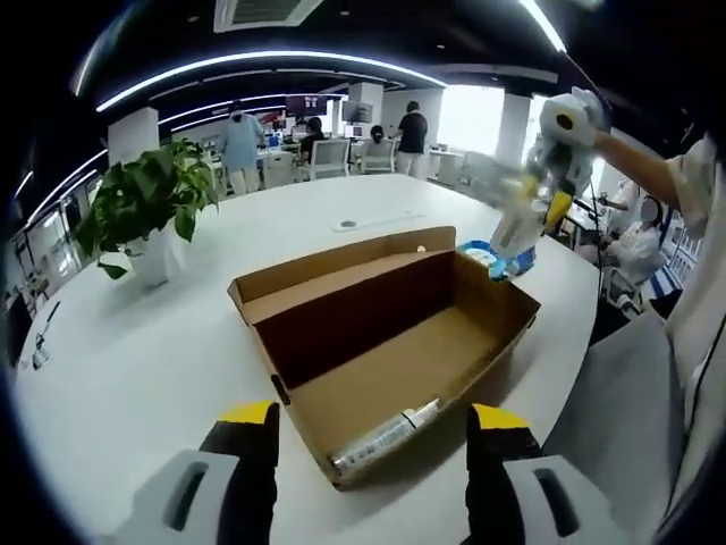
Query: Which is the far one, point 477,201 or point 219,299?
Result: point 477,201
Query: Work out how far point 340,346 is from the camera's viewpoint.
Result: approximately 11.1 inches
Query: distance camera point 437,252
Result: approximately 13.1 inches
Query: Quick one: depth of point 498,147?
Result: approximately 137.7 inches
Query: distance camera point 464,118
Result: approximately 146.4 inches
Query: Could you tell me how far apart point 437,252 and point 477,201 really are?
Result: approximately 31.2 inches
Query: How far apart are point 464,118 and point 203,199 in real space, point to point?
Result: approximately 209.8 inches
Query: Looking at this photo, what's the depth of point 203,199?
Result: approximately 15.8 inches
